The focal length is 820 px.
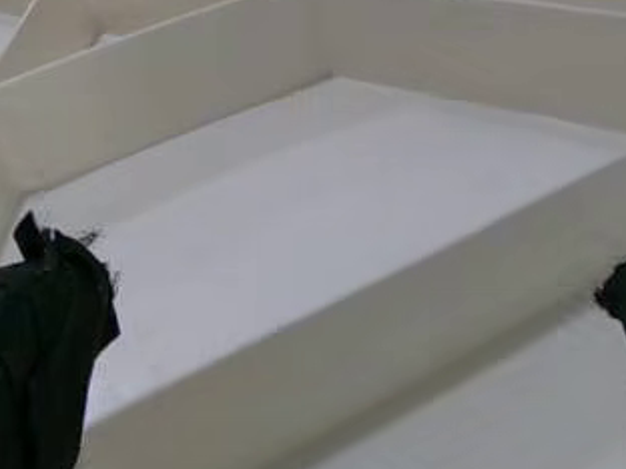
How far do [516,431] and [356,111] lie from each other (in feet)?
0.411

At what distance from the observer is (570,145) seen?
22.5 cm

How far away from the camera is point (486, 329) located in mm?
168

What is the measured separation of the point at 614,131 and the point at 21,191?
6.72 inches

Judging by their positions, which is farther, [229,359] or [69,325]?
[229,359]

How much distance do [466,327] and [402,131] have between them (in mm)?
89

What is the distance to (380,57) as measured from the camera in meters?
0.256

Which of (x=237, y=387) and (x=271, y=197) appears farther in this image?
(x=271, y=197)

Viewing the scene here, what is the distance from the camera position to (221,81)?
25.3 centimetres

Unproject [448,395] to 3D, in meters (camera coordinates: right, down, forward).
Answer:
(0.026, 0.031, 0.161)

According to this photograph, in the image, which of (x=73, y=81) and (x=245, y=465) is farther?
(x=73, y=81)

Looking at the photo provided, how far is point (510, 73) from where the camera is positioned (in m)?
0.237

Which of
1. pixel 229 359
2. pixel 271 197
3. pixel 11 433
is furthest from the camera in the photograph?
pixel 271 197

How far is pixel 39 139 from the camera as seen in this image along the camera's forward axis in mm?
237

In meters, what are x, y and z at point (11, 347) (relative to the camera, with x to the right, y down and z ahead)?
(-0.027, 0.010, 0.075)

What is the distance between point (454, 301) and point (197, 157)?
0.355ft

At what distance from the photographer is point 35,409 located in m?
0.078

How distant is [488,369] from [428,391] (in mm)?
13

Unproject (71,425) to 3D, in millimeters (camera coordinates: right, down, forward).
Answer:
(-26, 20, 89)

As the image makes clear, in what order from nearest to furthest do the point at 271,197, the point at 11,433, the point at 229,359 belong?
the point at 11,433 → the point at 229,359 → the point at 271,197

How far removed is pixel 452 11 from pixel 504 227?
0.103 m

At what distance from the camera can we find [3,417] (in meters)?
0.071

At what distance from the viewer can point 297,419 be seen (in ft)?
0.511
